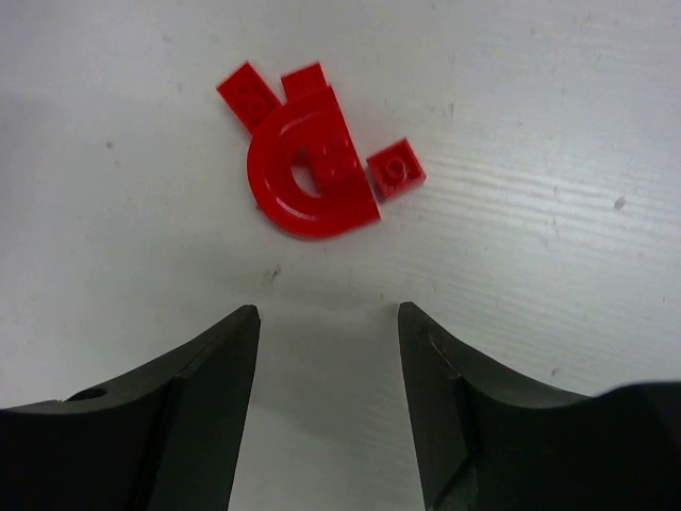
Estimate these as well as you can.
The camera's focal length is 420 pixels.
Width-wise, the red lego seen at 396,169 comes in at 0.6 inches.
